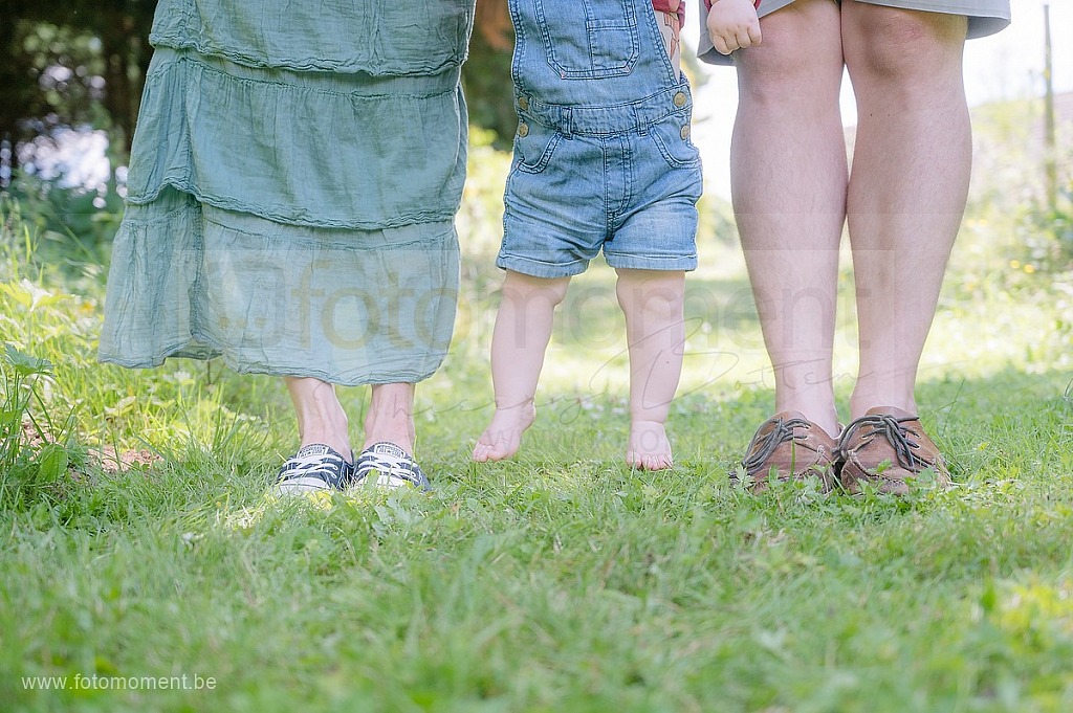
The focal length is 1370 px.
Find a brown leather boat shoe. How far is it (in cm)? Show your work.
Pixel: (888, 451)
Endpoints: (838, 448), (942, 457)
Apparent span = √((942 - 838)² + (457 - 448)²) = 104 px
Actual span ≈ 12.1 cm
Depth = focal length × actual span / apparent span = 1370 × 12.1 / 104 = 159.4 cm
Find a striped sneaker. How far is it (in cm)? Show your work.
Pixel: (314, 471)
Endpoints: (277, 477), (352, 465)
Apparent span = √((352 - 277)² + (477 - 465)²) = 76 px
Actual span ≈ 9.3 cm
Depth = focal length × actual span / apparent span = 1370 × 9.3 / 76 = 167.6 cm
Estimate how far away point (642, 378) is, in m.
1.723
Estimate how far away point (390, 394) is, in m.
1.785
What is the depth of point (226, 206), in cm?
173.4
